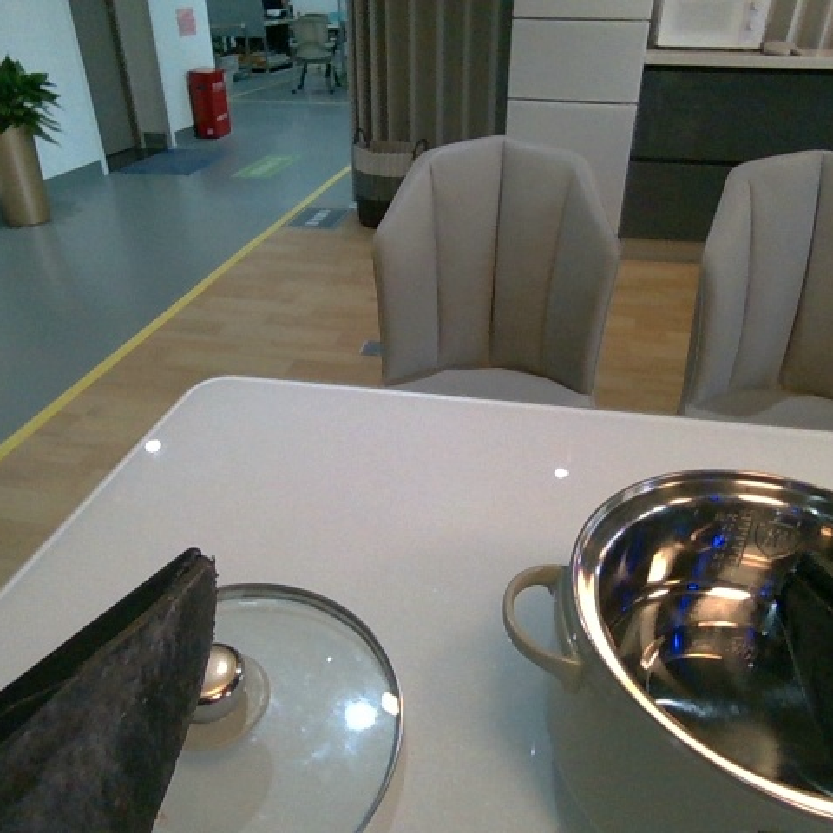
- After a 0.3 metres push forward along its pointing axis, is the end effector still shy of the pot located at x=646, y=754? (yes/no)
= No.
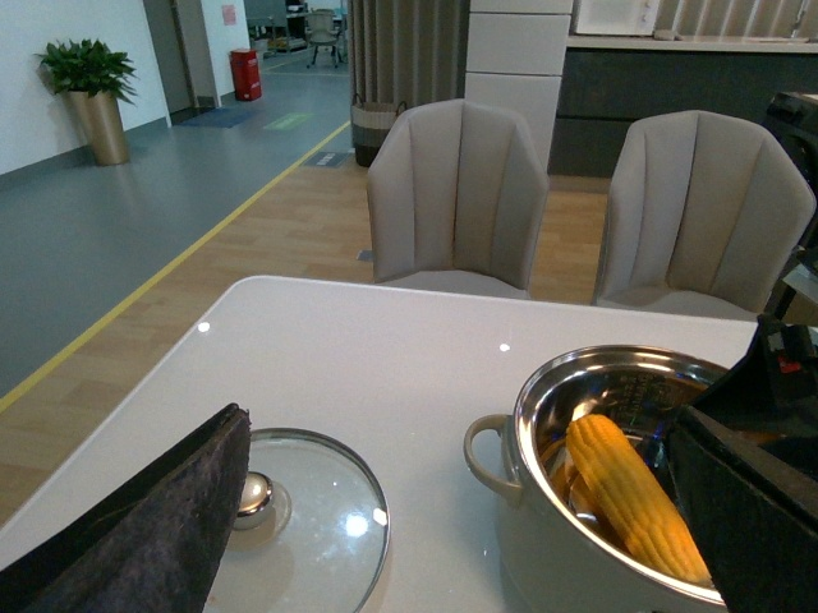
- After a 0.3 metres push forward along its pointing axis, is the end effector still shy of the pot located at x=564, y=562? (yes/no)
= No.
